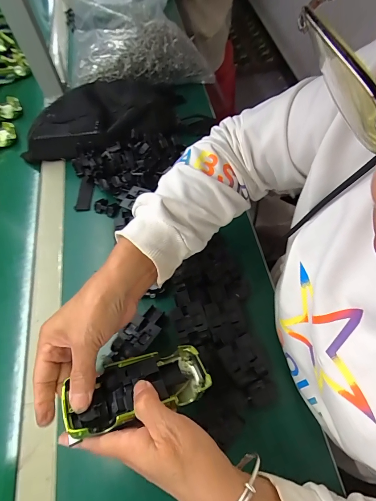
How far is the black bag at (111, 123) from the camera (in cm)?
56.4
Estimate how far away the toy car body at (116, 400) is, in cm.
28.3
